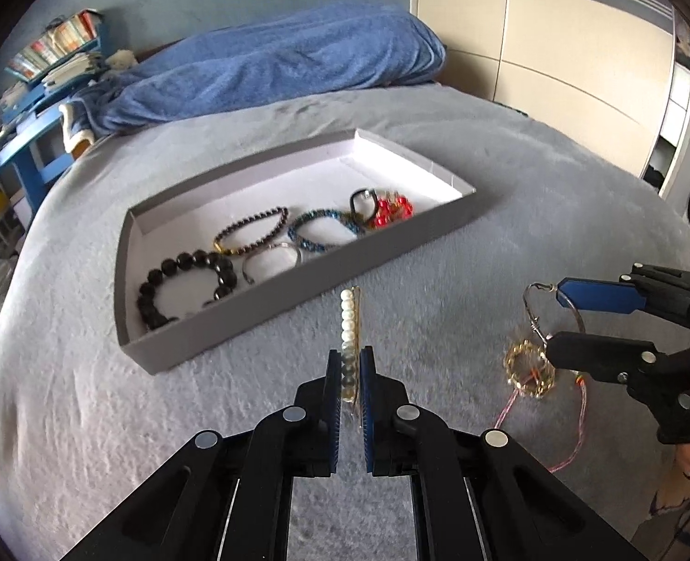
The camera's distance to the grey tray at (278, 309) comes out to 6.9 in.
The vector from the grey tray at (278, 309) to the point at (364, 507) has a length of 4.9 in.
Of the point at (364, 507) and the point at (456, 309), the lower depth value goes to the point at (364, 507).
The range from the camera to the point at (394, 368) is 6.1 in.
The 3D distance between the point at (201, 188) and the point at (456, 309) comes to 10.7 in.
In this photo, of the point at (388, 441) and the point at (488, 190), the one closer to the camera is the point at (388, 441).
